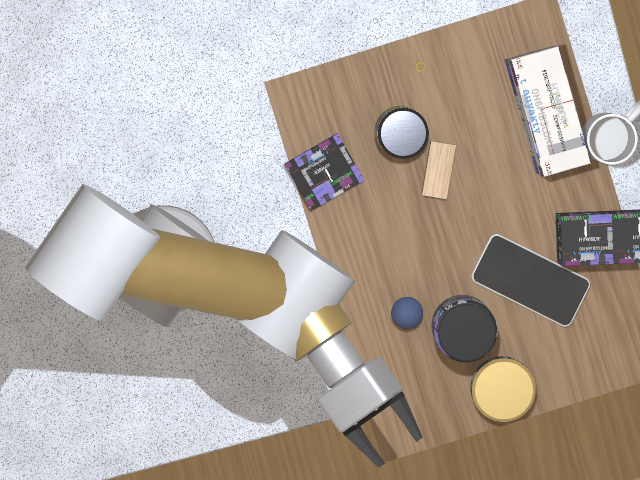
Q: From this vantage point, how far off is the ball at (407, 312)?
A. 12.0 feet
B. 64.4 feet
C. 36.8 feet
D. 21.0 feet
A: A
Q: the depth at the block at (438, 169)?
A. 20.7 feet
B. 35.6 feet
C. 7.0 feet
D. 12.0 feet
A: D
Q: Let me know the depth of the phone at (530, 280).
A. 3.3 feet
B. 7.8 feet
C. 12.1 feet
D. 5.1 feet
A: C
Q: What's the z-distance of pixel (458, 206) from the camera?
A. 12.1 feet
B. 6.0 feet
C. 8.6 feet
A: A
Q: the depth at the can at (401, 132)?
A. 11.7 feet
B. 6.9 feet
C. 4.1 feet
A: A
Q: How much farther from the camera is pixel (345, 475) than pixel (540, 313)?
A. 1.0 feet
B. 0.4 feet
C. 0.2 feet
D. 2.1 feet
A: D
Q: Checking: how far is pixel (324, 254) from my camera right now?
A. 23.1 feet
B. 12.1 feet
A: B
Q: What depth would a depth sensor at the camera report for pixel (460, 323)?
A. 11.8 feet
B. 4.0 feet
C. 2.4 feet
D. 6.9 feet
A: A
